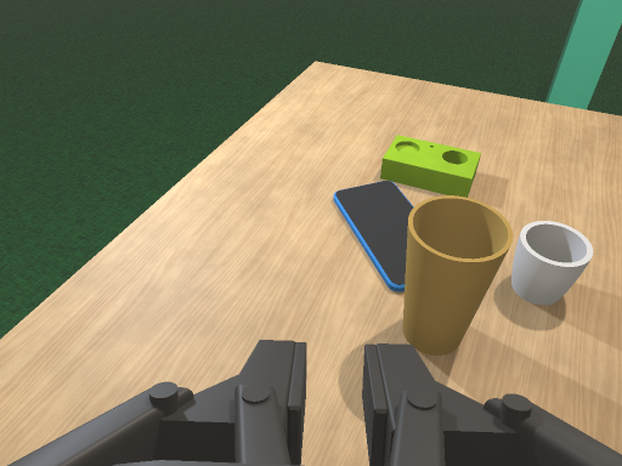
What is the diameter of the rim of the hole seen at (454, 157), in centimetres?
3
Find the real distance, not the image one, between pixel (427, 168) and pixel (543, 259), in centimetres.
17
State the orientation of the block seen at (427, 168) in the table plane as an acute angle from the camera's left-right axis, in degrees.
24
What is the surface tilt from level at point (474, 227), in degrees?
85
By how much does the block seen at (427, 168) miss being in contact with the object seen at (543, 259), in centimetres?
10
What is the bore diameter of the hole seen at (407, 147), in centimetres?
3
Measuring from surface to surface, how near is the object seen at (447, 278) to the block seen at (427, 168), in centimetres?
16
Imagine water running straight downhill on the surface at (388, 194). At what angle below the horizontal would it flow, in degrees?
0
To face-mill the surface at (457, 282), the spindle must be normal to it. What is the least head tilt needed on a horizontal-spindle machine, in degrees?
5
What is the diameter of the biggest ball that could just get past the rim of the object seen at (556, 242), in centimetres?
5
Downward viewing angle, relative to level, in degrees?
41
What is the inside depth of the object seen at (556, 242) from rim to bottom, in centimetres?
5
